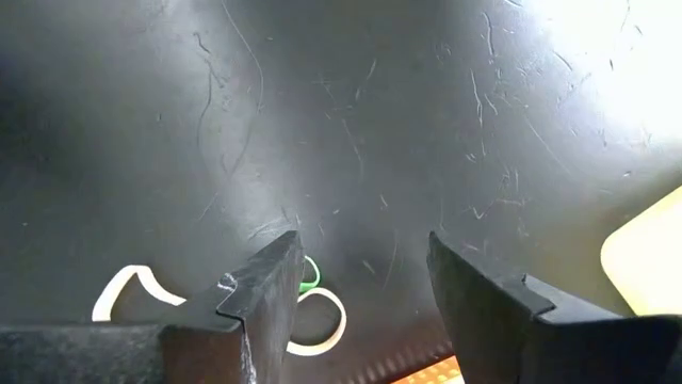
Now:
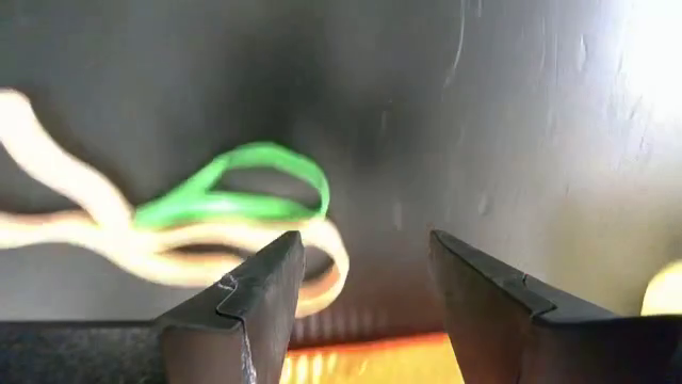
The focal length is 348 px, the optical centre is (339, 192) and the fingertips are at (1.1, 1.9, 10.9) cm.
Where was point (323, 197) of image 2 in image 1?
[317, 273]
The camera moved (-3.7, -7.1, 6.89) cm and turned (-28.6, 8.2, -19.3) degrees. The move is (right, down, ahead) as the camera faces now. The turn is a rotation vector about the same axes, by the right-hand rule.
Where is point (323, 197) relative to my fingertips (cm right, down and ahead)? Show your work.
Match in image 1: (317, 273)
Lens distortion: small
Corrected for the turn = (317, 273) rotated by (28.6, -8.2, 19.3) degrees = (269, 77)
Disparity in y = 77 − 197 = -120 px
Pixels from centre = 77 − 192 = -115 px
Depth = (focal length × move down − pixels from centre × move ahead) / disparity = (348 × (-7.1) − (-115) × 6.89) / (-120) = (-2470.8 − (-792.35)) / (-120) = -1678.45 / (-120) = 14.0 cm
Right of the camera = (x − centre x) × depth / focal length = (323 − 339) × 14.0 / 348 = -0.6 cm
Down from the camera = (y − centre y) × depth / focal length = (197 − 192) × 14.0 / 348 = 0.2 cm
Offset = (right, down, depth) − fingertips = (-0.6, 0.2, 14.0) − (1.1, 1.9, 10.9) = (-1.7, -1.7, 3.1) cm
Is that point where the fingertips would close? no
